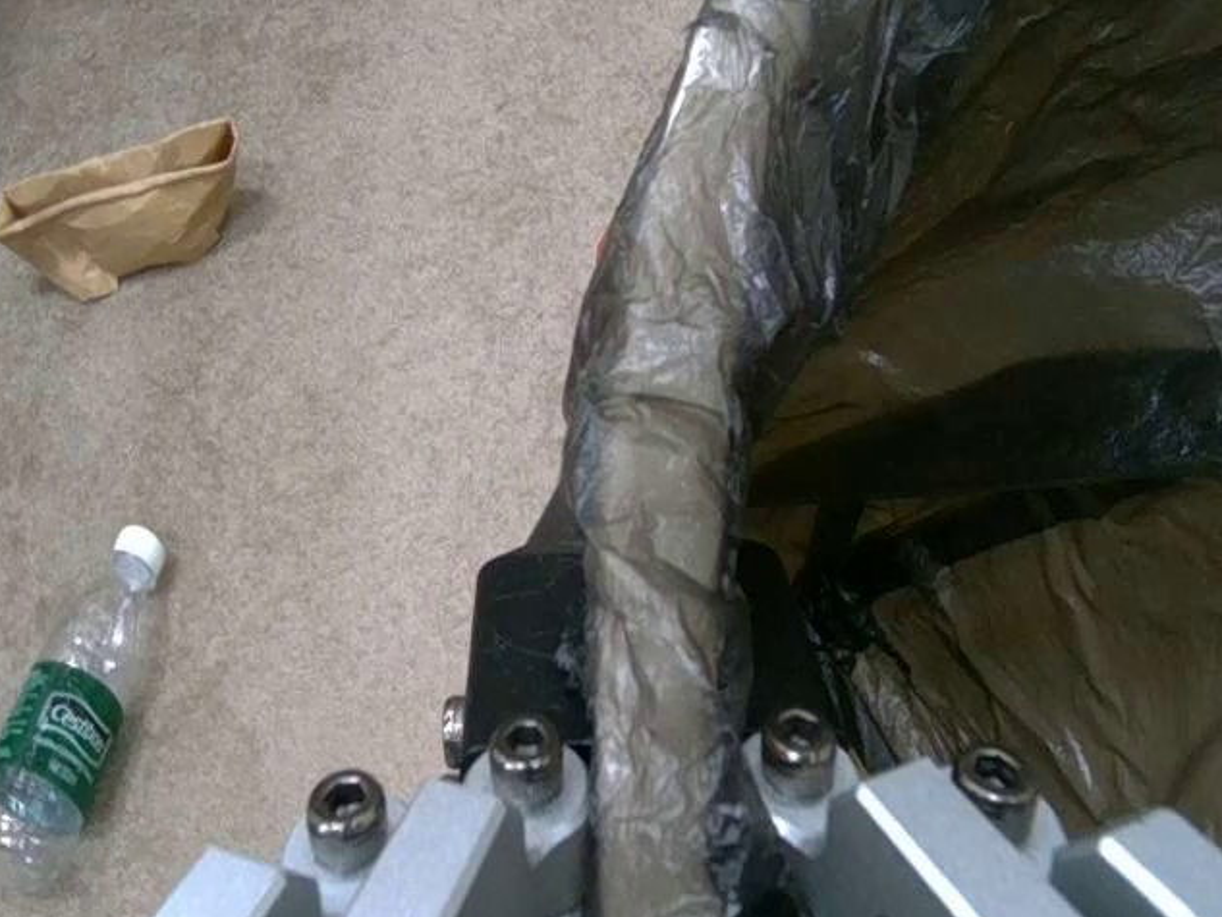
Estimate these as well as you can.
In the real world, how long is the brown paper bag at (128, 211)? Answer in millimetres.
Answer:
168
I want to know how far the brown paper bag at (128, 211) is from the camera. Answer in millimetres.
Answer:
721
